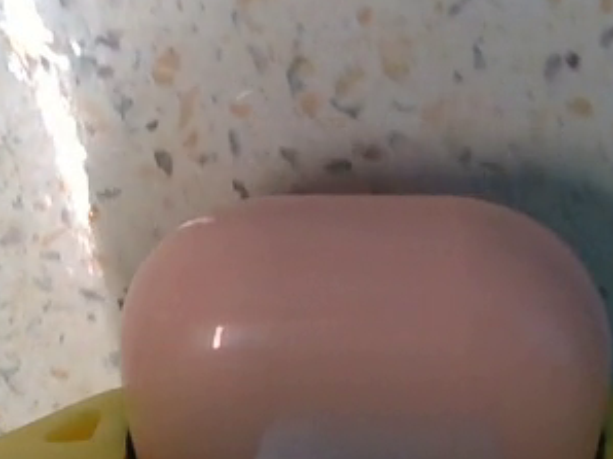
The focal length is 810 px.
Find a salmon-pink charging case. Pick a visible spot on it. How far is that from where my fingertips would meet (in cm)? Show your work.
Where the fingertips would meet: pixel (366, 437), depth ≈ 9.3 cm
Salmon-pink charging case: pixel (367, 377), depth ≈ 6.5 cm
Ahead = object depth − fingertip depth = 6.5 − 9.3 = -2.8 cm
Right of the fingertips ≈ 0.0 cm
Down from the fingertips ≈ -1.5 cm
Distance = √(ahead² + right² + down²) = √((-2.8)² + 0.0² + (-1.5)²) = 3.2 cm
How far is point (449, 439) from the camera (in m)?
0.066
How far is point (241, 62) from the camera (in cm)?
8.1
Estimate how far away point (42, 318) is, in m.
0.096
